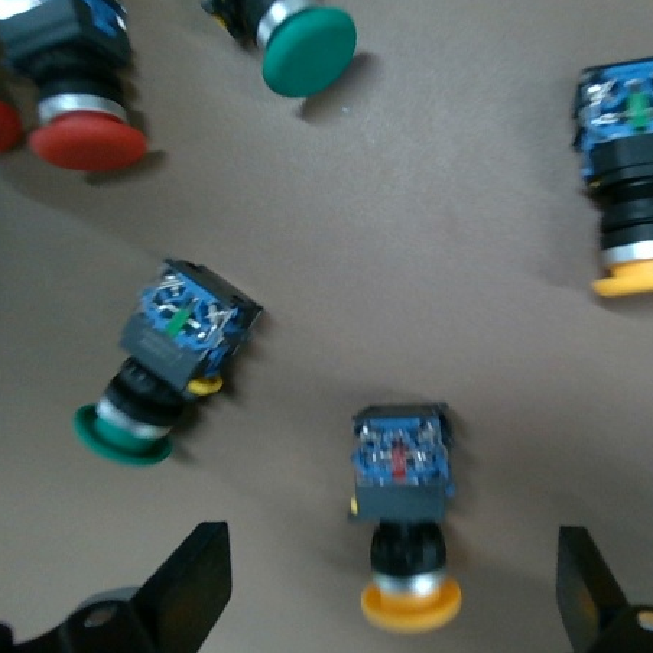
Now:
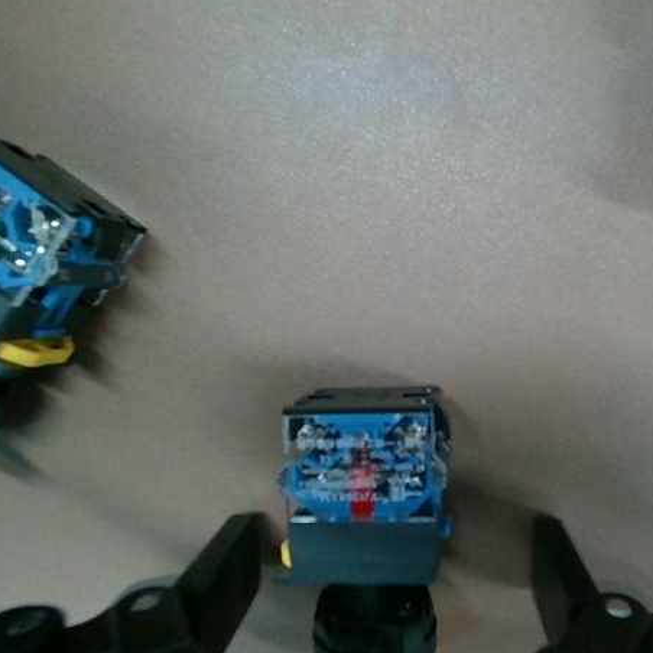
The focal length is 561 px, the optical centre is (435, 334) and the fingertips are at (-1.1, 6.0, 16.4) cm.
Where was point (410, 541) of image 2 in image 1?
[427, 496]
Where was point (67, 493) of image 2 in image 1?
[213, 474]
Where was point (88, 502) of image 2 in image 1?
[227, 479]
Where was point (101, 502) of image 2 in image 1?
[235, 479]
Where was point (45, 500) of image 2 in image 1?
[200, 478]
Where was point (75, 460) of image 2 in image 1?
[219, 452]
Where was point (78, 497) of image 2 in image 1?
[221, 476]
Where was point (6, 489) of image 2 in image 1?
[176, 472]
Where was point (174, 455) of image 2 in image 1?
[281, 448]
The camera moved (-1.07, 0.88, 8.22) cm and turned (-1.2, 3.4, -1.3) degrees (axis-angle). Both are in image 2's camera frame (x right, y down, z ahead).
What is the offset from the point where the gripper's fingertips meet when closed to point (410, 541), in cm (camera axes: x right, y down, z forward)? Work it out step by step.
In image 1: (427, 496)
Lens distortion: small
Corrected for the turn = (427, 496) rotated by (1.2, -3.4, 1.3) degrees = (390, 483)
Shift in y = 483 - 541 = -58 px
Pixels from centre = 483 - 334 = 149 px
Depth = (focal length · move down - pixels from centre · move ahead) / shift = (561 · 0.88 - 149 · 8.22) / (-58) = (493.68 - 1224.78) / (-58) = -731.1 / (-58) = 12.6 cm
Right of the camera = (x - centre x) · depth / focal length = (410 - 435) · 12.6 / 561 = -0.6 cm
Down from the camera = (y - centre y) · depth / focal length = (541 - 334) · 12.6 / 561 = 4.6 cm
From the fingertips = (right, down, depth) - fingertips = (-0.6, 4.6, 12.6) - (-1.1, 6.0, 16.4) = (0.5, -1.4, -3.8) cm
Between the fingers? maybe
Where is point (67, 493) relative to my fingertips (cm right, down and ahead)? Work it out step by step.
In image 1: (213, 474)
Lens distortion: small
Corrected for the turn = (213, 474) rotated by (1.2, -3.4, 1.3) degrees = (172, 459)
Shift in x = 172 - 67 = 105 px
Pixels from centre = 172 - 435 = -263 px
Depth = (focal length · move right - pixels from centre · move ahead) / shift = (561 · (-1.07) - (-263) · 8.22) / 105 = (-600.27 - (-2161.86)) / 105 = 1561.59 / 105 = 14.9 cm
Right of the camera = (x - centre x) · depth / focal length = (67 - 435) · 14.9 / 561 = -9.8 cm
Down from the camera = (y - centre y) · depth / focal length = (493 - 334) · 14.9 / 561 = 4.2 cm
From the fingertips = (right, down, depth) - fingertips = (-9.8, 4.2, 14.9) - (-1.1, 6.0, 16.4) = (-8.7, -1.8, -1.5) cm
Between the fingers? no
